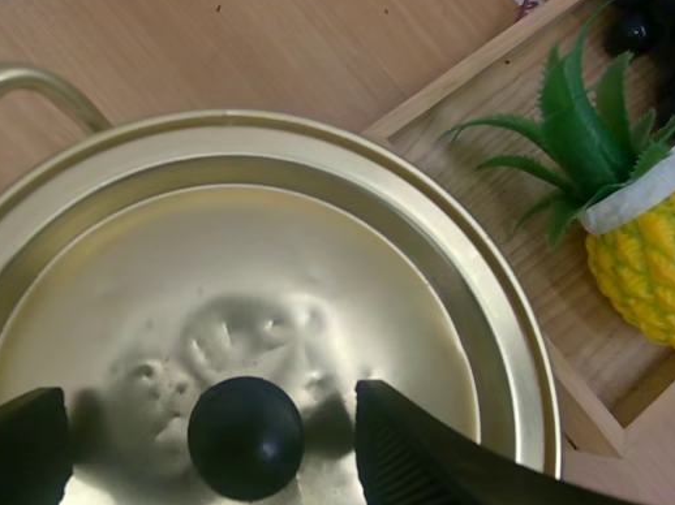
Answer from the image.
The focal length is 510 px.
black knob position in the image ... 246,437
